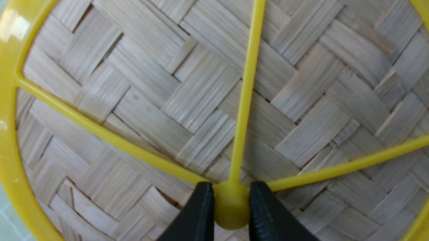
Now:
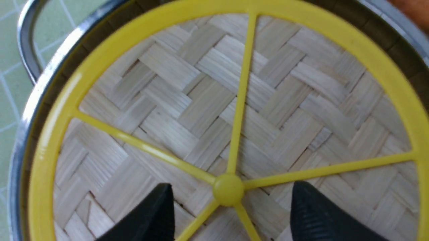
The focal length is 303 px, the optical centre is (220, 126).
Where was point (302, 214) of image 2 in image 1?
on the gripper
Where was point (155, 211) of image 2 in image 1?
on the gripper
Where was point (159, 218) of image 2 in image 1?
on the gripper
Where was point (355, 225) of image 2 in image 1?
on the gripper
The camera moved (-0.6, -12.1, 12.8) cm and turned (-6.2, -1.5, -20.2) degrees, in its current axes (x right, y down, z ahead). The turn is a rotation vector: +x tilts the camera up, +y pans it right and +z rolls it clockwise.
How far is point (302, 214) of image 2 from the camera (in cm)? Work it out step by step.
Match in image 1: it moves with the camera, so can't triangulate
Estimated depth ≈ 10.3 cm
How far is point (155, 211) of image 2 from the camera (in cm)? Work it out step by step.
Match in image 1: it moves with the camera, so can't triangulate
Estimated depth ≈ 9.3 cm
